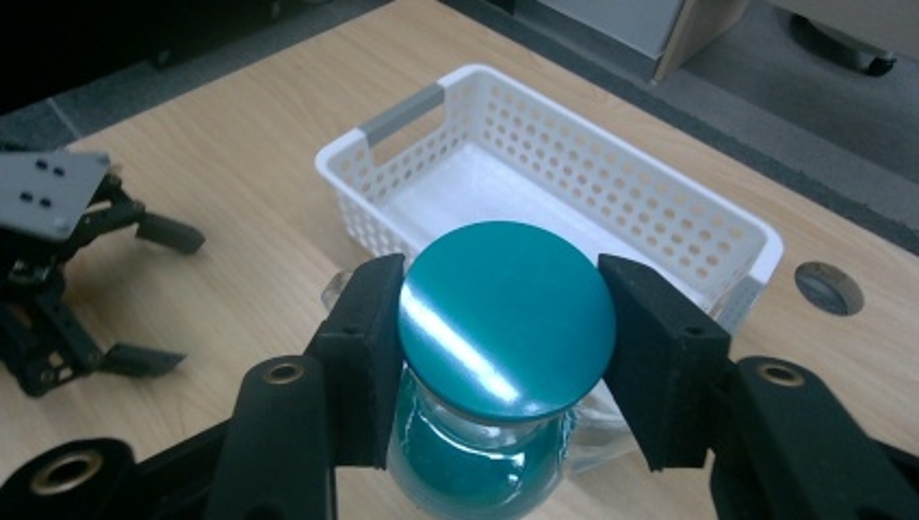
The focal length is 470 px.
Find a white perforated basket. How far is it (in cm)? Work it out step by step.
Location: (692, 215)
Endpoints: (338, 140), (776, 233)
Span in pixels = √((776 − 338)² + (233 − 140)²) = 448 px
Real span ≈ 29.3 cm
Depth = focal length × real span / span in pixels = 470 × 29.3 / 448 = 30.7 cm
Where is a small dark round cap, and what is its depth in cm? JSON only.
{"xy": [829, 287], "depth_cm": 37.5}
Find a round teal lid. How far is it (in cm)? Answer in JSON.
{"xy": [501, 319], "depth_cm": 8.2}
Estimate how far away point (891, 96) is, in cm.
155.3
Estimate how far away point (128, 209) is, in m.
0.310
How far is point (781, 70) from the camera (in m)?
1.609
